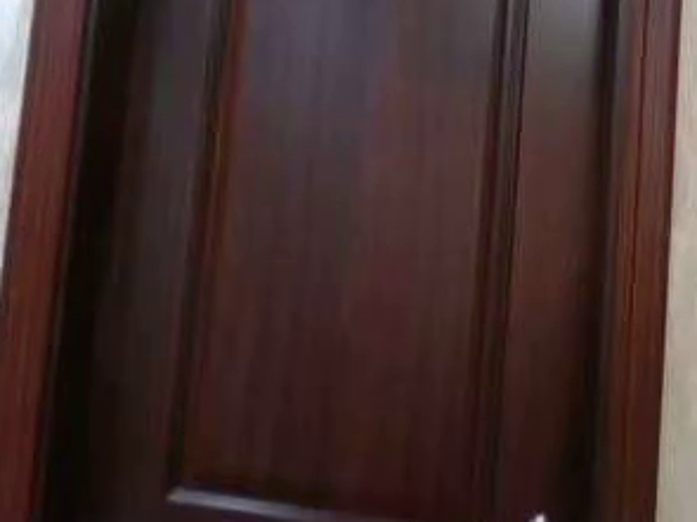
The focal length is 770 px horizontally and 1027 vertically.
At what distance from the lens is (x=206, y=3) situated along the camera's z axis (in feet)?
3.59

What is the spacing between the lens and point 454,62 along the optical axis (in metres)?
1.04

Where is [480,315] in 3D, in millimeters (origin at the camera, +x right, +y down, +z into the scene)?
(172, 53, 987)

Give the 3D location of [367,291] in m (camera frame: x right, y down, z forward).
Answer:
(0.027, 0.030, 1.012)

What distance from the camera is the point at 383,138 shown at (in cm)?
103.9

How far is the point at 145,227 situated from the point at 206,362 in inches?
6.30

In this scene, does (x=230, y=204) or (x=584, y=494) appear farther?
(x=230, y=204)

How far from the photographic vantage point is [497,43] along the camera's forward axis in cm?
103.7

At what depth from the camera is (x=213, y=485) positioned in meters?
1.00

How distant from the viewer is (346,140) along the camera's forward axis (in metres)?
1.05

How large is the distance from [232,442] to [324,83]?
14.87 inches

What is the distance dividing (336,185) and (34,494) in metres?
0.46

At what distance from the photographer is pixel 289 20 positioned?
1.08 meters

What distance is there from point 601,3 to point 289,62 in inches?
16.55

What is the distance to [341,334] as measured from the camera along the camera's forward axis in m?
1.01

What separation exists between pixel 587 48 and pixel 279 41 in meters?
0.41

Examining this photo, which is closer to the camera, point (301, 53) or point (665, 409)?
point (665, 409)

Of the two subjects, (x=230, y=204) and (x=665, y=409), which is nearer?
(x=665, y=409)

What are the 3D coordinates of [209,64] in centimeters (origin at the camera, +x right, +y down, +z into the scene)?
(-18.5, -19.7, 108.1)

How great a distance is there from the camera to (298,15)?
1078 mm

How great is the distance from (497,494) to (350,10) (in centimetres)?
52.3
